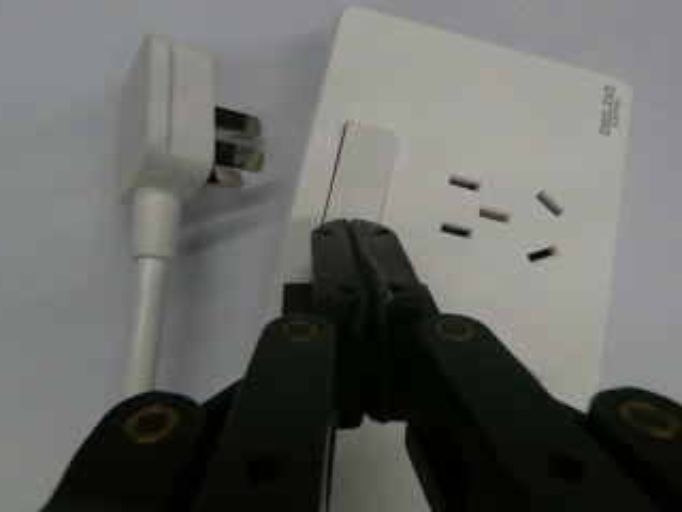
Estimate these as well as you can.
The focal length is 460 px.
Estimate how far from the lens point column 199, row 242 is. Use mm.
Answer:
133 mm
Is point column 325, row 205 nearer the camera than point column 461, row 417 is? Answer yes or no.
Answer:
No
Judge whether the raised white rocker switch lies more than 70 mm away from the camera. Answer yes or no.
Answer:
Yes
